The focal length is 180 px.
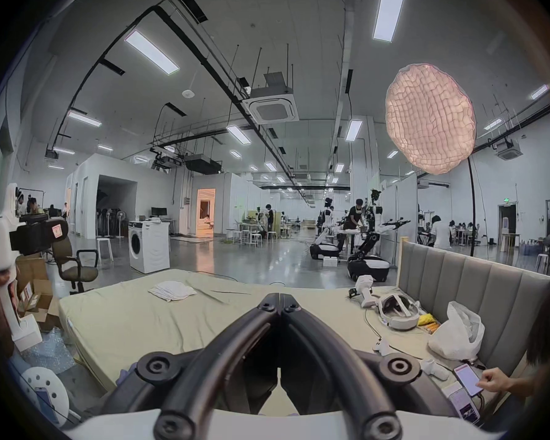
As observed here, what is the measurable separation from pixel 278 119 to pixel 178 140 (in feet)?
13.00

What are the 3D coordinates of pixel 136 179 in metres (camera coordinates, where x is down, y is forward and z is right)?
(-1.705, 5.853, -5.917)

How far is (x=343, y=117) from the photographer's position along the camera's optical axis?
5.86m

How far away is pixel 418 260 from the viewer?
0.81 metres

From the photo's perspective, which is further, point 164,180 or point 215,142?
point 215,142

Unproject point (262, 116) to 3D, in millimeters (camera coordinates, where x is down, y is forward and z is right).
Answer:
(-2308, 3450, -294)

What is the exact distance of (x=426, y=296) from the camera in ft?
2.18

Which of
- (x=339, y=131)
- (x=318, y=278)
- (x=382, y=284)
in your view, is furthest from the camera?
(x=339, y=131)

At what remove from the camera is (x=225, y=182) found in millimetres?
7838

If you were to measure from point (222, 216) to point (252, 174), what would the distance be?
2.86 m

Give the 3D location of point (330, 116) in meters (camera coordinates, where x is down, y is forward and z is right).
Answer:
(-4.137, 5.978, 2.192)

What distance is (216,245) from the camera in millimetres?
5866

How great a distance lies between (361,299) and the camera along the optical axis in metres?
0.95

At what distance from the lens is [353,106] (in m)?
5.13

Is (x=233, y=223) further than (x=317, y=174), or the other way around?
(x=317, y=174)

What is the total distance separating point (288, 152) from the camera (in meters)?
9.11

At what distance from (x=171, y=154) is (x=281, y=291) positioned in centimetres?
814.2

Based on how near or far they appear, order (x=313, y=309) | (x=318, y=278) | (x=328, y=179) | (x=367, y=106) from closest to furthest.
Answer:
(x=313, y=309)
(x=318, y=278)
(x=367, y=106)
(x=328, y=179)

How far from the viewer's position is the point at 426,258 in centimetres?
73.8

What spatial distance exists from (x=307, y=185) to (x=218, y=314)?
8.02 m

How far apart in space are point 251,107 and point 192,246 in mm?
4488

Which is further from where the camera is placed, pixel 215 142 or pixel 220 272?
pixel 215 142

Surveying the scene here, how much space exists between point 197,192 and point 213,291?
25.809ft
